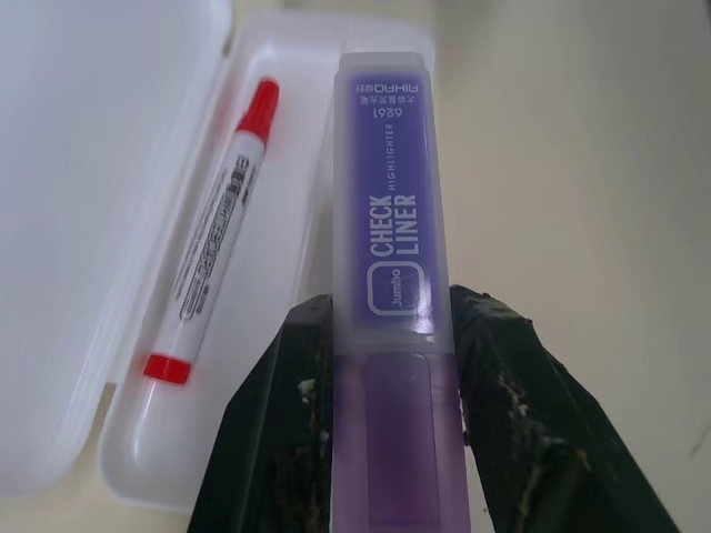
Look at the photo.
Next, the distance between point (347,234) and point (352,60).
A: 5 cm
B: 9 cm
A
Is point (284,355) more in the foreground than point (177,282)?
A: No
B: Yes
B
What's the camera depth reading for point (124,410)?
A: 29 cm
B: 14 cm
B
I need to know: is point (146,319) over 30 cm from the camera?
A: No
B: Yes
A
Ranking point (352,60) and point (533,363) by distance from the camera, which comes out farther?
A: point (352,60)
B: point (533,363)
A
